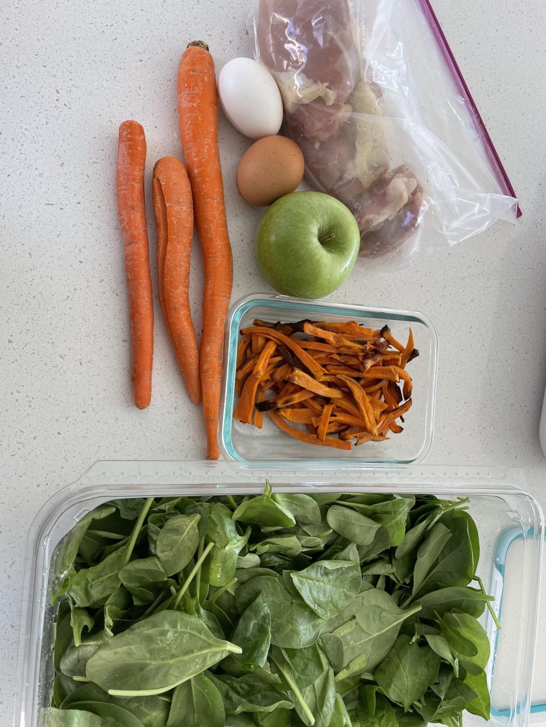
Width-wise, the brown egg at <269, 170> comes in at 4.3 centimetres.
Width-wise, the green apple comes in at 7.3 centimetres.
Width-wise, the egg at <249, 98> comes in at 4.1 centimetres.
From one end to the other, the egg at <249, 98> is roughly 5.7 centimetres.
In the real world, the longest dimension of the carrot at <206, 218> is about 29.1 centimetres.
